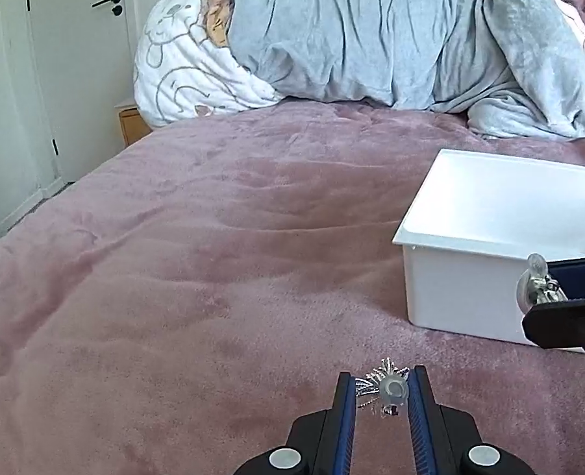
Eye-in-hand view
1. Compute the depth of the spiky silver brooch-like ornament seen at (385,390) in camera coordinates. Use inches.
Roughly 4.5 inches.
2. I'd like to know which is nearer the camera: the spot at (497,72) or the white cartoon-print pillow seen at (183,62).
The spot at (497,72).
3. Of the spot at (421,442) and the rumpled grey blanket seen at (404,30), which has the smaller depth?
The spot at (421,442).
